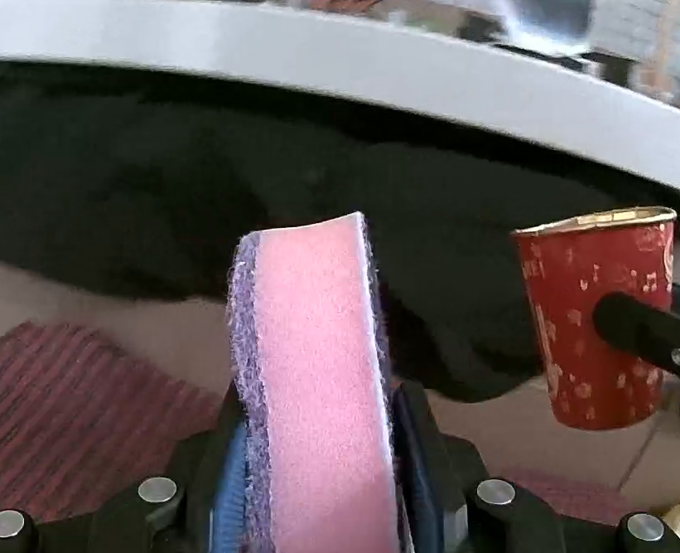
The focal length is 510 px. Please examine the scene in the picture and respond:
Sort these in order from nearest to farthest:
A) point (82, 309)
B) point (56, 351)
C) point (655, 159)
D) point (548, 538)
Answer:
1. point (548, 538)
2. point (655, 159)
3. point (56, 351)
4. point (82, 309)

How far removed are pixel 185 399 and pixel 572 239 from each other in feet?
1.223

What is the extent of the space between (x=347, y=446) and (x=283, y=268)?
0.135 ft

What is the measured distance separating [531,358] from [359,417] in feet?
0.919

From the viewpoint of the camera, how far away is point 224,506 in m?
0.078

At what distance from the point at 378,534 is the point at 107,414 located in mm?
374

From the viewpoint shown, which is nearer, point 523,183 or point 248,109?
point 523,183

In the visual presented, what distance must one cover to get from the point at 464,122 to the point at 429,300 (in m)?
0.119

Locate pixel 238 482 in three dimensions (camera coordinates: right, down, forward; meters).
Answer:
(-0.019, 0.039, 0.088)

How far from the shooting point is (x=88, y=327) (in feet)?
1.524

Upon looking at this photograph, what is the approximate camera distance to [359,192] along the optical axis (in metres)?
0.335

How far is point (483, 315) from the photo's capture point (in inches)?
13.24

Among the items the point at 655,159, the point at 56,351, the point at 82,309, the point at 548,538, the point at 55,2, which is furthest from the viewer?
the point at 82,309

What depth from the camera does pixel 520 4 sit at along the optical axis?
765 millimetres

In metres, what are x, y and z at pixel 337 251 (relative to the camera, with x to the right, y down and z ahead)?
(-0.001, -0.006, 0.114)

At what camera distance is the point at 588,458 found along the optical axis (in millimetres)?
412

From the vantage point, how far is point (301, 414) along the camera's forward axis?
9.7 cm

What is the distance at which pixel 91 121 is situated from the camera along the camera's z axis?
0.367 metres

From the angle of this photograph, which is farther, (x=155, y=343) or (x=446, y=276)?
(x=155, y=343)

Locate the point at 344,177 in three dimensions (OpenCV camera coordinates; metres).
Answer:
(0.004, -0.066, 0.338)

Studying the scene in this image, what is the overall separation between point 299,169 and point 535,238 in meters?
0.202

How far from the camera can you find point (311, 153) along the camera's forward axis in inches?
13.59

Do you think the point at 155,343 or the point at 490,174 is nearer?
the point at 490,174
